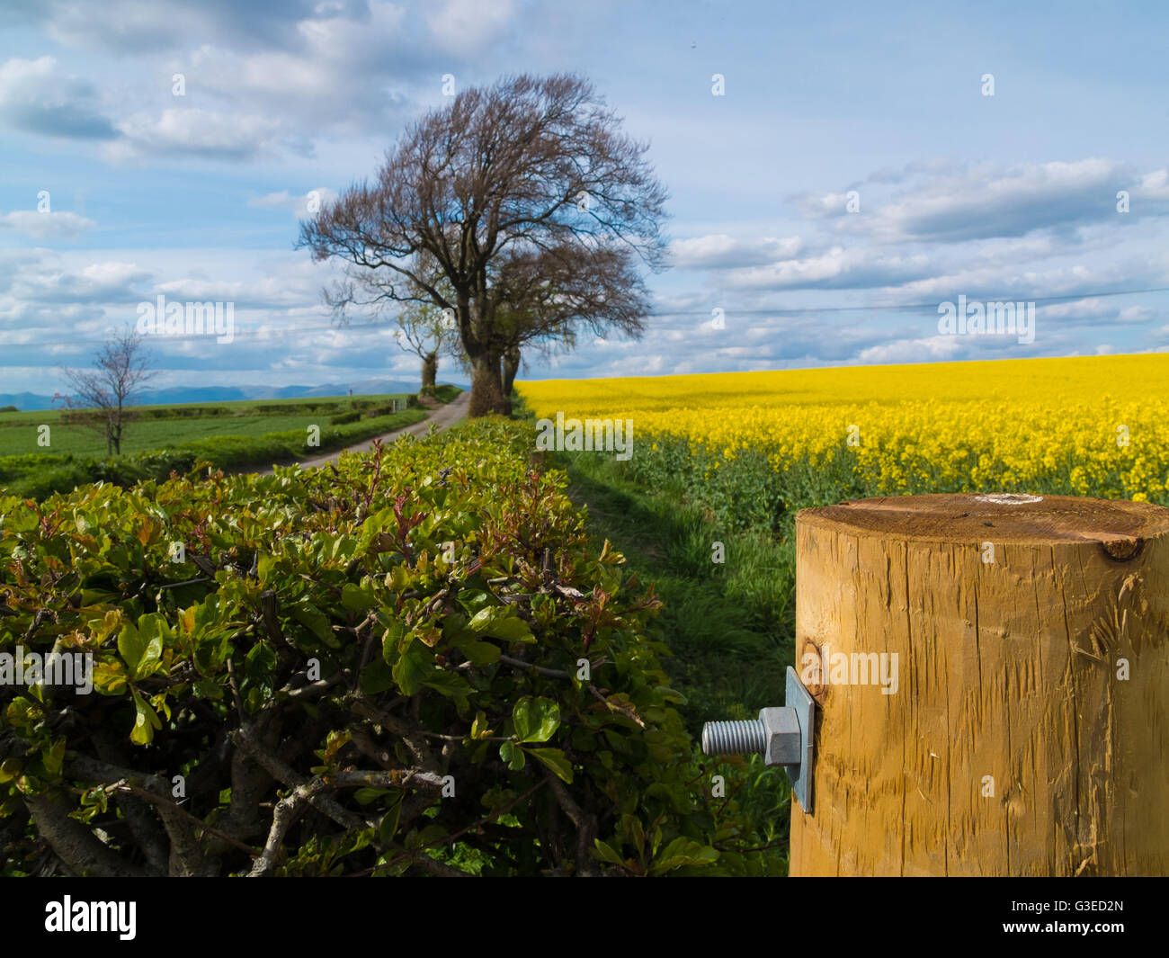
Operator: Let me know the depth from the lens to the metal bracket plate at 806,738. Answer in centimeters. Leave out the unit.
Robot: 33.7
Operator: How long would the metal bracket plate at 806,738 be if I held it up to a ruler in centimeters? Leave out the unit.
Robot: 5.1
